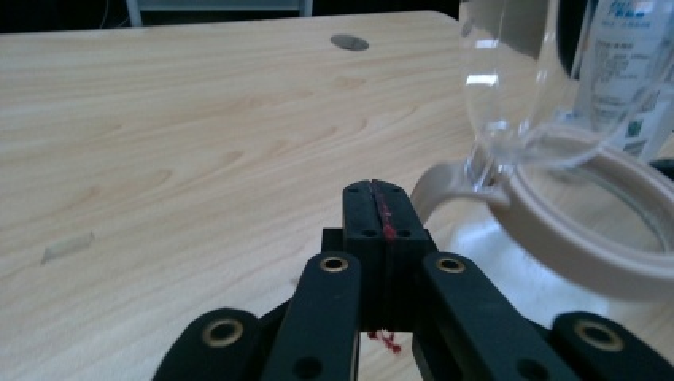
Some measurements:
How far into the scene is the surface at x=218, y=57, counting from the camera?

Roughly 13.7in

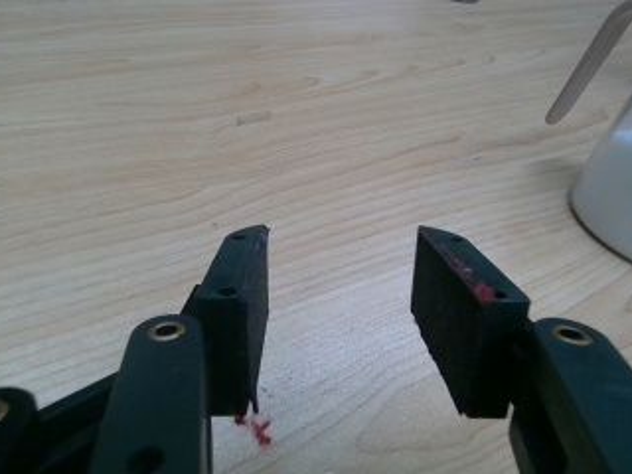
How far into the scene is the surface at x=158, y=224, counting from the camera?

Roughly 7.1in

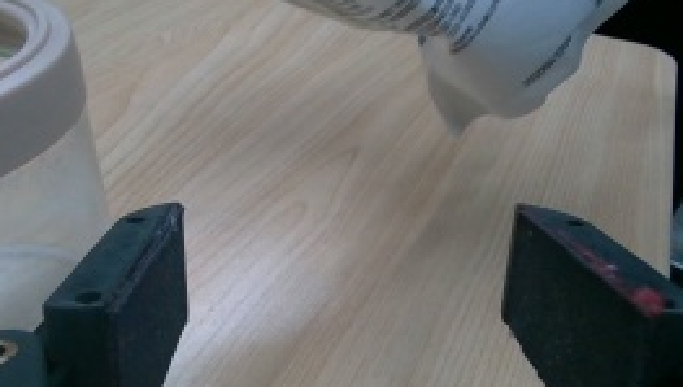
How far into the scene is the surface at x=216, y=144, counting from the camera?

Roughly 10.2in

